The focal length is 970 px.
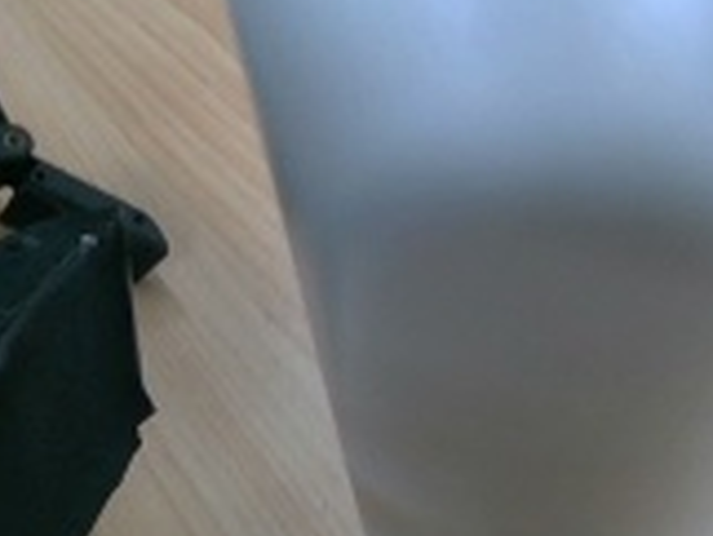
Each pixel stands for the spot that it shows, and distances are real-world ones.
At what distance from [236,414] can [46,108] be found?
0.137m

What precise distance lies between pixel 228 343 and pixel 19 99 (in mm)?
128

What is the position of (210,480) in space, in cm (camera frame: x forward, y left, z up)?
(24.1, 3.4, -5.0)

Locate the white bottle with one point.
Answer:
[586, 148]

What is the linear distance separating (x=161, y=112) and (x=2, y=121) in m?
0.065

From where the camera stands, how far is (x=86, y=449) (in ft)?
0.283

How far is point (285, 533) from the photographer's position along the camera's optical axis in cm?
23.0

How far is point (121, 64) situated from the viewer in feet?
1.096

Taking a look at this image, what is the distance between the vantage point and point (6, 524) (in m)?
0.074

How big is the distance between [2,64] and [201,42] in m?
0.069

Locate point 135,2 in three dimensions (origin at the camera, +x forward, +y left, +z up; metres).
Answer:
(0.352, 0.079, 0.096)

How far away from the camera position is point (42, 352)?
78mm

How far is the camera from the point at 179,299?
0.273 metres

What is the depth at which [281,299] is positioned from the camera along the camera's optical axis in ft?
0.879

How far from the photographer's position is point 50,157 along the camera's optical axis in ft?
1.025
